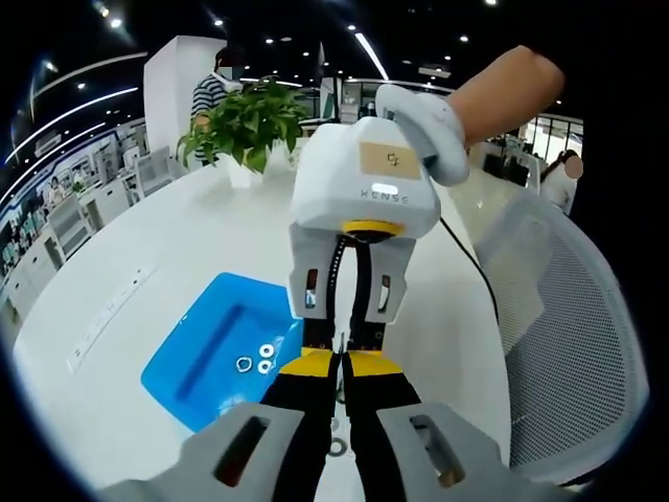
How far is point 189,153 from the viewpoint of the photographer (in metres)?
0.438

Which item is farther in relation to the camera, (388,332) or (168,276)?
(168,276)

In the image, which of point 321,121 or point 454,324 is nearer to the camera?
point 454,324

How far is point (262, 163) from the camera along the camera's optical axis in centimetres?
53.6

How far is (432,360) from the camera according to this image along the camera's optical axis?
0.204 m

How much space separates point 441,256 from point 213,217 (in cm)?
51.1

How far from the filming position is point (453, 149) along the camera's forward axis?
3.21 inches

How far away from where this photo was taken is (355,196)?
0.257ft

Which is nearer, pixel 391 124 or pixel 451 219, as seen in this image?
pixel 391 124

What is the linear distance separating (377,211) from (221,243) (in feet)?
1.274

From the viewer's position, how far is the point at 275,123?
504 millimetres

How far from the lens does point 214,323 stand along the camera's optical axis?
0.732ft

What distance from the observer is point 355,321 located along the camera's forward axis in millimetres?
150

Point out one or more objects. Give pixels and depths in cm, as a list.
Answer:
- tan sticker [389,159]: 8.0 cm

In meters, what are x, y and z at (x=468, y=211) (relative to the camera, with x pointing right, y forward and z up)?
(1.676, 2.481, 0.519)

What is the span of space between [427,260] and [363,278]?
0.230 meters

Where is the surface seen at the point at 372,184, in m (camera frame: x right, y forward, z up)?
(0.012, 0.078, 0.025)

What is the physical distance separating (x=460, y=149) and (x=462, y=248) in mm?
341
